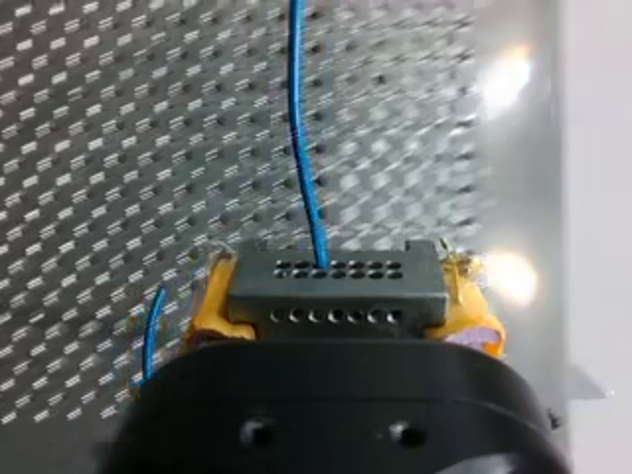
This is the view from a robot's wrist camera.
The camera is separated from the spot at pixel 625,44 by 384 mm.
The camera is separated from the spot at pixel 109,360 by 385 mm.
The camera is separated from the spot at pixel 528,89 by 379 mm.
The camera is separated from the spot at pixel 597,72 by 385 mm.
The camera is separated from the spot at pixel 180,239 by 385 mm.
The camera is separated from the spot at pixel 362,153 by 379 mm.
